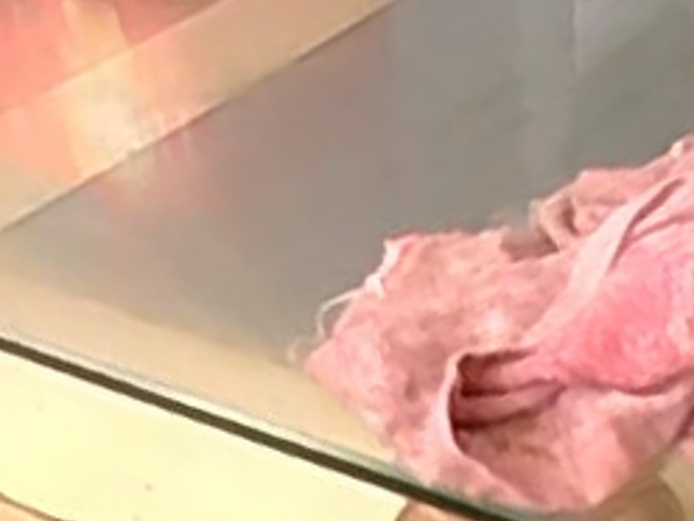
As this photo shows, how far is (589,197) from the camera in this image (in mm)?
573

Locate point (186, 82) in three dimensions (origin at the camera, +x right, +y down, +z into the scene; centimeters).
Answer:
(-11.9, -13.3, 134.2)

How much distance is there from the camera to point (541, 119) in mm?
1141

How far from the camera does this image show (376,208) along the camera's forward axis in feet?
3.833

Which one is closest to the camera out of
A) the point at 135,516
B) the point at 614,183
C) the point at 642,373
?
the point at 642,373

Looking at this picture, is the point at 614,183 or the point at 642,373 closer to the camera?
the point at 642,373

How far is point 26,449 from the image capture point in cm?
84.6

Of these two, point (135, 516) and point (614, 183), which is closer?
point (614, 183)

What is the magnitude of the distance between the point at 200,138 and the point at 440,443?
653 millimetres

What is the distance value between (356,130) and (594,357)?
68.6 centimetres

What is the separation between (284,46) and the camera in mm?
1430

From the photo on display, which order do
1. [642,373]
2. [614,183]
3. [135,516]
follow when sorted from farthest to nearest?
[135,516] > [614,183] > [642,373]

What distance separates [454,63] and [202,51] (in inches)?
8.48

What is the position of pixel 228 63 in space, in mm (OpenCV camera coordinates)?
(-90, -150, 1368)

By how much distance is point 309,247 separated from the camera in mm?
1151

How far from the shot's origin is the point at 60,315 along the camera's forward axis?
95.5 centimetres

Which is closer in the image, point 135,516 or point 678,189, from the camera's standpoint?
point 678,189

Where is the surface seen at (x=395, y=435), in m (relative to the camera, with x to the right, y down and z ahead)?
(0.015, 0.053, 0.528)

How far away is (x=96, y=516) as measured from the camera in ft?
2.659

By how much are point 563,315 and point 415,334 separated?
0.153 ft

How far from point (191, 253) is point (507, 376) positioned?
2.002ft

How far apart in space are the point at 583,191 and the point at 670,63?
1.929 ft

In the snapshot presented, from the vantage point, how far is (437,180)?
116.7cm
